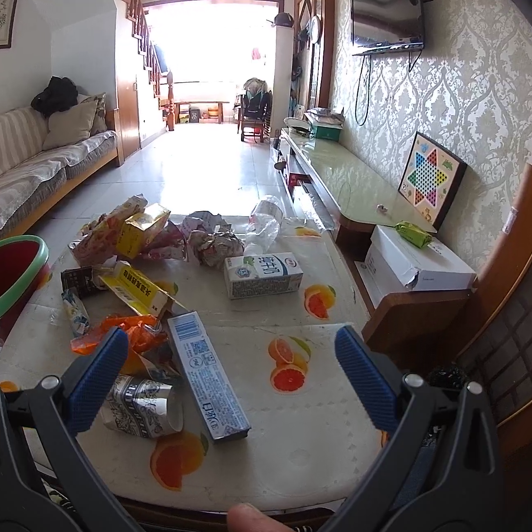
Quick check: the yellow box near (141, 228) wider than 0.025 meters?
yes
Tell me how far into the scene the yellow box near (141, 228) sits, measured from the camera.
The depth is 0.361 meters.
